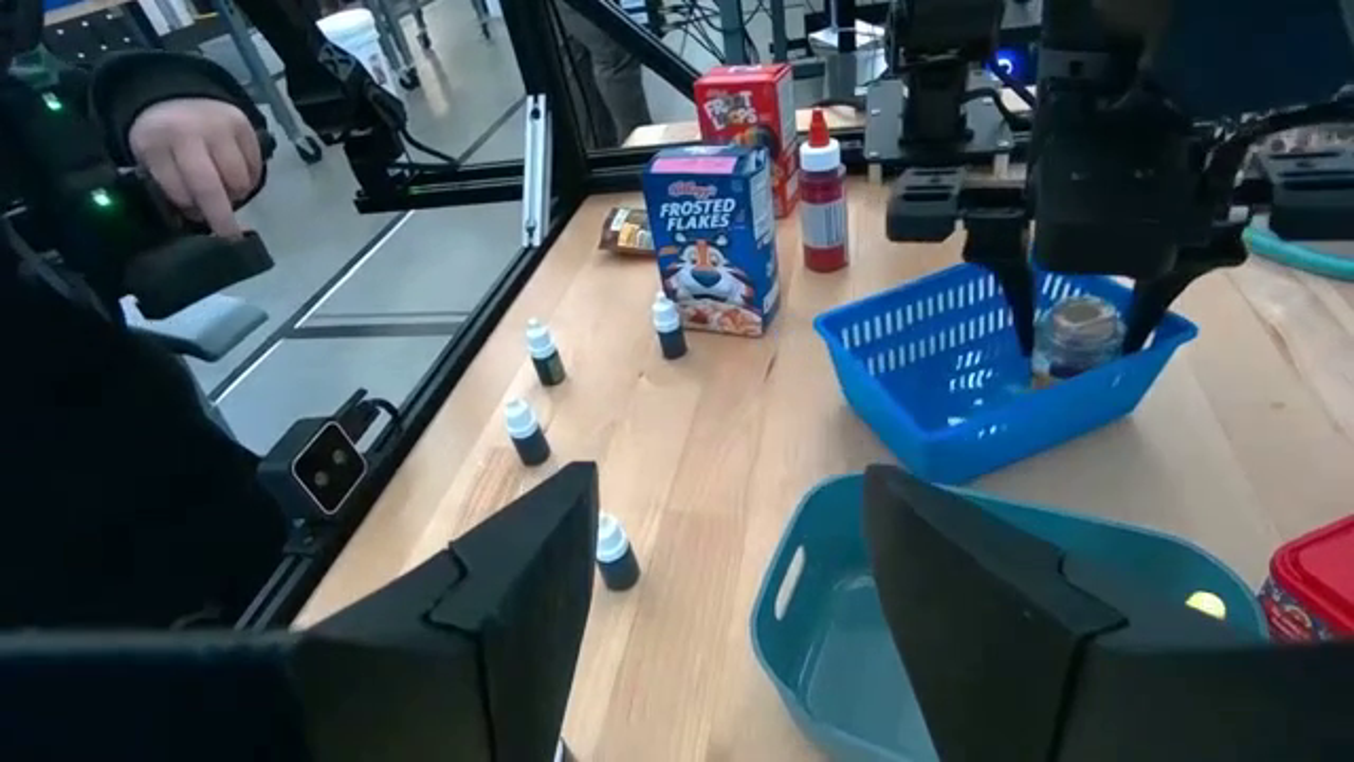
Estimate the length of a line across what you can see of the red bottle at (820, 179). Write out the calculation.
Real size ~ 11.7 cm
Edges: (816, 111), (827, 271)
Size in pixels = sqrt((827 - 816)**2 + (271 - 111)**2) = 160 px
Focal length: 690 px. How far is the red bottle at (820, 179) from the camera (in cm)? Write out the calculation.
Distance = focal length * real size / size in pixels = 690 * 11.7 / 160 = 50.5 cm
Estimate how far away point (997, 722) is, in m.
0.071
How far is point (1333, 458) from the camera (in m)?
0.323
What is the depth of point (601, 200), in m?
0.716
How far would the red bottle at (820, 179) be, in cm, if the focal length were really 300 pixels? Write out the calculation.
Distance = focal length * real size / size in pixels = 300 * 11.7 / 160 = 21.9 cm
